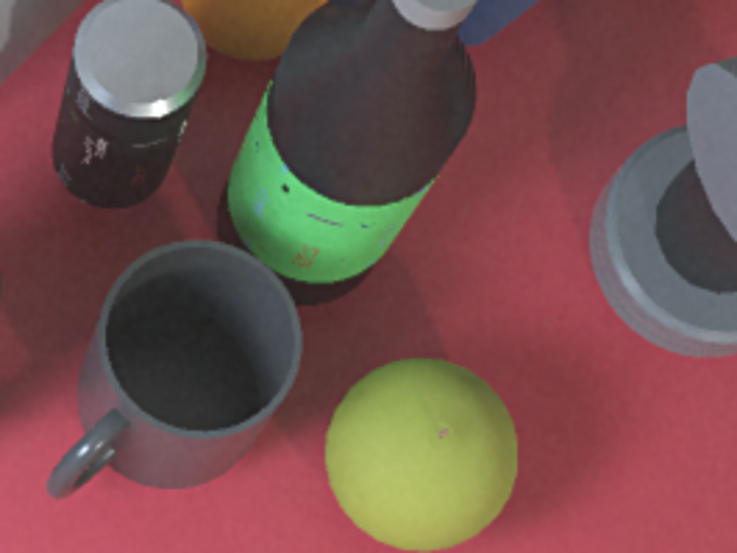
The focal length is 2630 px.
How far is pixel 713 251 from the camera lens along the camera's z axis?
3.674ft

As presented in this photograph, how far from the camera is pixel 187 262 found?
1.07 meters

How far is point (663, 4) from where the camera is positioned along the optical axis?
1234 millimetres

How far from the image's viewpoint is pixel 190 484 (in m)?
1.12
